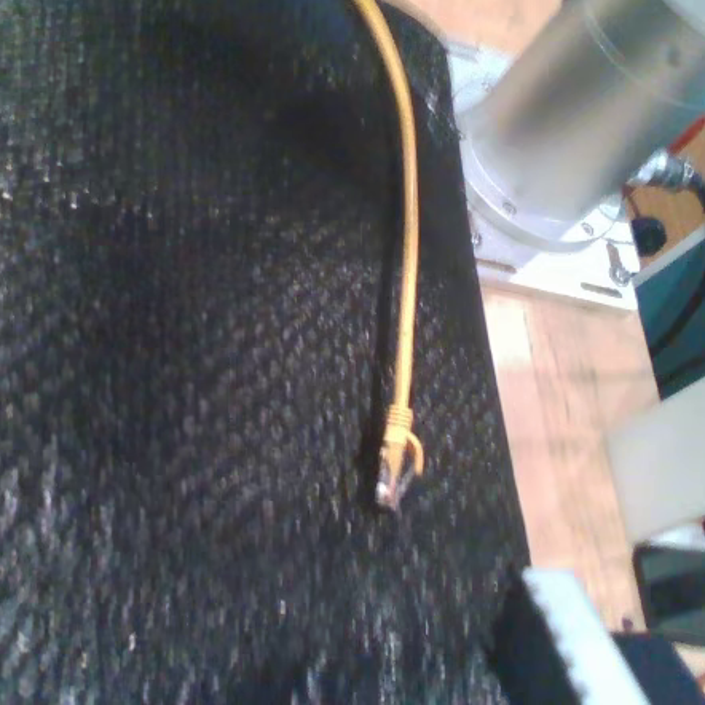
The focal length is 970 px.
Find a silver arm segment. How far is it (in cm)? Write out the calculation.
Pixel: (594, 83)
Endpoints: (561, 5), (674, 138)
Apparent size = sqrt((674 - 561)^2 + (138 - 5)^2) = 175 px
Actual size: about 9.4 cm
Distance from the camera = focal length * actual size / apparent size = 970 * 9.4 / 175 = 52.1 cm
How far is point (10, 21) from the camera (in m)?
0.404
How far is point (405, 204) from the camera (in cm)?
44.0
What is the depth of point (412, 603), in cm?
34.0
